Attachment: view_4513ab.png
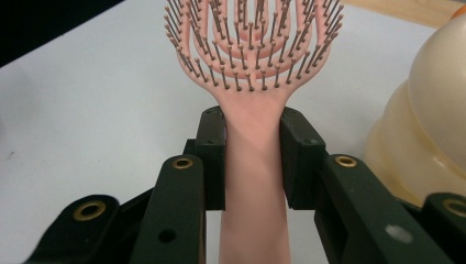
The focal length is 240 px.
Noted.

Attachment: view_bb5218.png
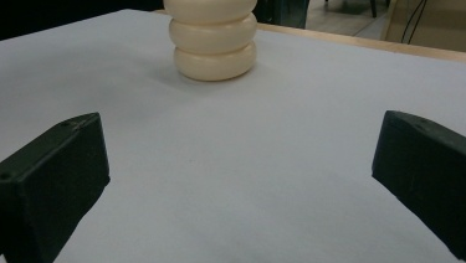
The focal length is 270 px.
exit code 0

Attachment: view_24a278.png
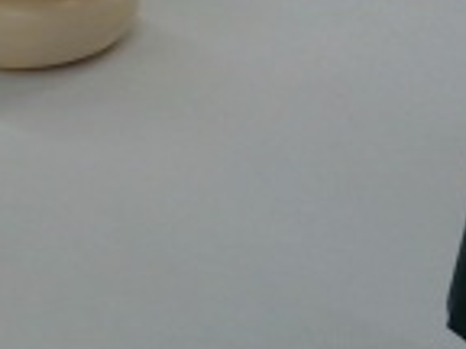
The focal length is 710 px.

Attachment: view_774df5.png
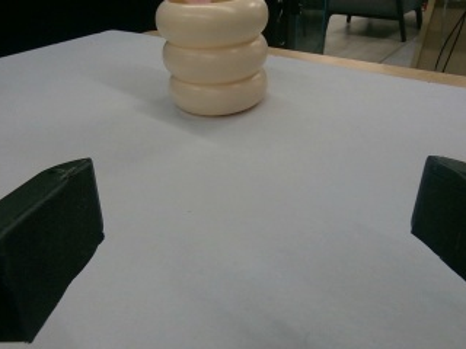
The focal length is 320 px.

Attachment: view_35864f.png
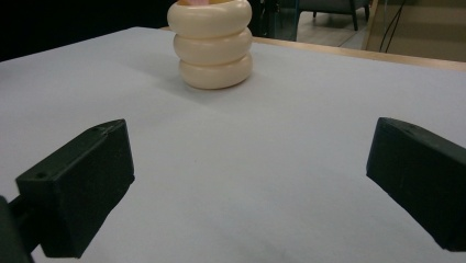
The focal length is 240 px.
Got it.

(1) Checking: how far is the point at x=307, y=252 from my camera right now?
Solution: roughly 13.5 centimetres
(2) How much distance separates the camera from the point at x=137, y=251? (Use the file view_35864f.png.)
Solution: roughly 14.4 centimetres
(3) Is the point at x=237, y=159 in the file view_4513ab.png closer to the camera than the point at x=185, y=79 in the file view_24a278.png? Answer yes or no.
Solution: yes
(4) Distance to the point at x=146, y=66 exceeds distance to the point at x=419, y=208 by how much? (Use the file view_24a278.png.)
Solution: roughly 7.3 centimetres
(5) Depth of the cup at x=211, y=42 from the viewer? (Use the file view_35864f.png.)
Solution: roughly 27.6 centimetres
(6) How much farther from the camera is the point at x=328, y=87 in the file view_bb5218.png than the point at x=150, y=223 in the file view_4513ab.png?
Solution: 23.9 centimetres
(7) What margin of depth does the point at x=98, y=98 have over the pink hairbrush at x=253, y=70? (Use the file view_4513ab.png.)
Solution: roughly 15.4 centimetres
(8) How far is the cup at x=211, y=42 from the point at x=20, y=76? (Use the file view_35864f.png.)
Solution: roughly 36.2 centimetres
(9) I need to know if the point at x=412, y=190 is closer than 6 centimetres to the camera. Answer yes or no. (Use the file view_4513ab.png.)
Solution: no
